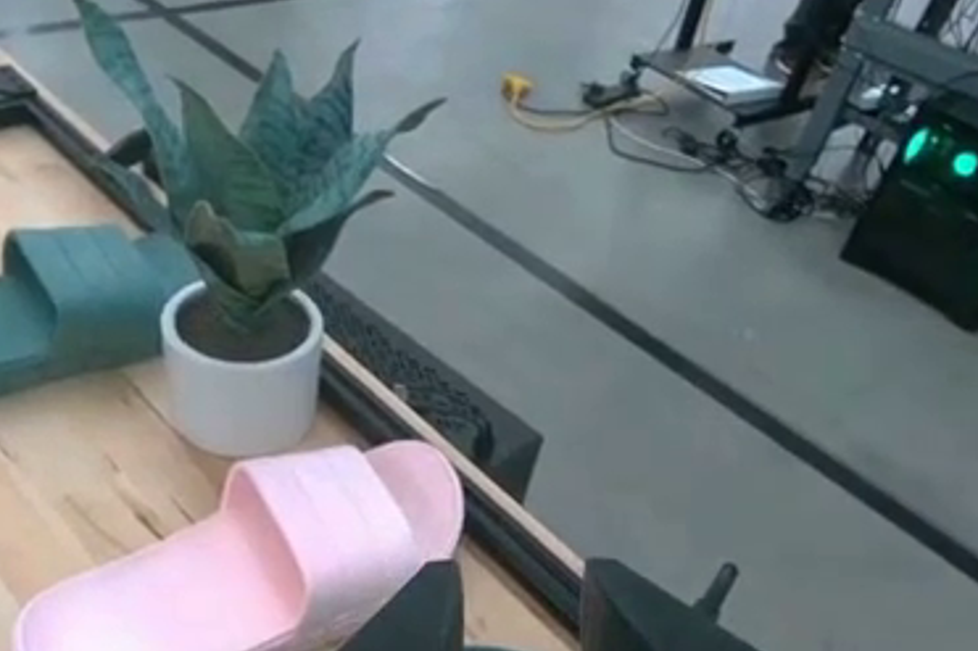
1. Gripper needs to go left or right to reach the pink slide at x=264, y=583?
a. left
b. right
a
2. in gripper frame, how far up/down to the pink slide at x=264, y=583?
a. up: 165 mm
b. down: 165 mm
b
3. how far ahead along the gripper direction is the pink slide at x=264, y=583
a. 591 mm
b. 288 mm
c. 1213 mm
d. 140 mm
b
